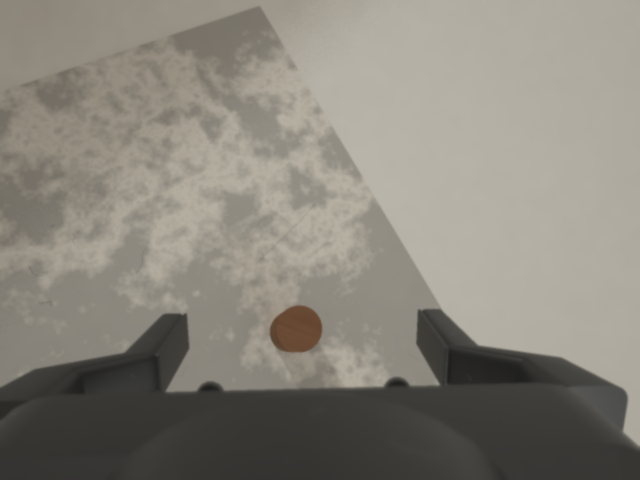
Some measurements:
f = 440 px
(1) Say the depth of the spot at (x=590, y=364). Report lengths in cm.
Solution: 27.8 cm
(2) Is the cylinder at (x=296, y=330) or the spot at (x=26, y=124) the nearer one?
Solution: the cylinder at (x=296, y=330)
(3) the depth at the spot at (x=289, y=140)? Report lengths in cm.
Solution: 27.2 cm
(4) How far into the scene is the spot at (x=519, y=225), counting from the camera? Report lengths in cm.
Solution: 29.2 cm
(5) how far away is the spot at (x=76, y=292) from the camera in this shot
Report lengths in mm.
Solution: 227 mm
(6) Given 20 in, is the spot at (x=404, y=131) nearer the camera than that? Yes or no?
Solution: yes
